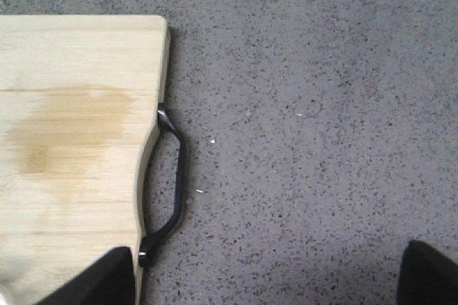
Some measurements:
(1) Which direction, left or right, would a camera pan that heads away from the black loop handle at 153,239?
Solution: right
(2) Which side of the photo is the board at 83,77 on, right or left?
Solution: left
